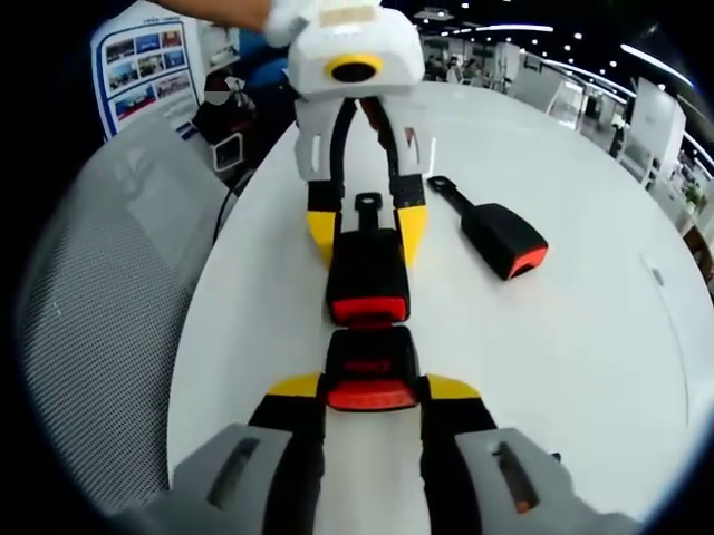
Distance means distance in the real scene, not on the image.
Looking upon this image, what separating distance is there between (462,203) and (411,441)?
0.214m

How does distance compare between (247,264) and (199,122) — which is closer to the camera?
(247,264)

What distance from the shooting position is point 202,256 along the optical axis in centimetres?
23.4

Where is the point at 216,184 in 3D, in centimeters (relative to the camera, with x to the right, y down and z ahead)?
(-20.4, -12.1, 26.0)

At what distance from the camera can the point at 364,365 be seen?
11.6cm

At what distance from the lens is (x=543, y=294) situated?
15.6cm

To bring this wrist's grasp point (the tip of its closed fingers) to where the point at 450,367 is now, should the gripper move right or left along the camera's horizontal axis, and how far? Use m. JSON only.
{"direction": "right", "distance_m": 0.049}

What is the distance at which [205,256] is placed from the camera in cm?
23.8

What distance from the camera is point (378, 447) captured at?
107 millimetres

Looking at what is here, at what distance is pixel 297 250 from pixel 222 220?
0.149 m

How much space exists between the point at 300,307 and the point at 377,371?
83mm

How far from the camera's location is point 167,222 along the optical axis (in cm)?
19.1

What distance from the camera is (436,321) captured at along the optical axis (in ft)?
0.507

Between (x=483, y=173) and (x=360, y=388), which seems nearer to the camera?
(x=360, y=388)

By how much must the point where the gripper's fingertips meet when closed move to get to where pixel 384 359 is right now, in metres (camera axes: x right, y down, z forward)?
(0.006, -0.016, -0.008)

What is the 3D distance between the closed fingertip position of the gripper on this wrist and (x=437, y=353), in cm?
4.6

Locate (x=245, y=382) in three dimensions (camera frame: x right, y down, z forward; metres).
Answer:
(-0.082, 0.076, 0.134)

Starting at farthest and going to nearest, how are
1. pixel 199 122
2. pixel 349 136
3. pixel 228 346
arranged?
pixel 199 122
pixel 349 136
pixel 228 346

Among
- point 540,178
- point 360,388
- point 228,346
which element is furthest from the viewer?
point 540,178

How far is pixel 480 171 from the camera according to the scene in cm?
28.2

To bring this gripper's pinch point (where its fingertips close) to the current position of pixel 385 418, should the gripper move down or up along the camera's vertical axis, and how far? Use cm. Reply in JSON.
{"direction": "down", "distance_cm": 2.3}

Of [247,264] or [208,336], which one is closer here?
[208,336]

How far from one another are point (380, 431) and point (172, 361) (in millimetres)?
203

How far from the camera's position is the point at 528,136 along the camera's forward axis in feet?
1.376

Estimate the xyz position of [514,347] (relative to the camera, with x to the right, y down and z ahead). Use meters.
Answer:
(0.103, 0.052, 0.135)

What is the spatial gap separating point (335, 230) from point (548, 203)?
279mm

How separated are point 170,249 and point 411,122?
0.265 metres
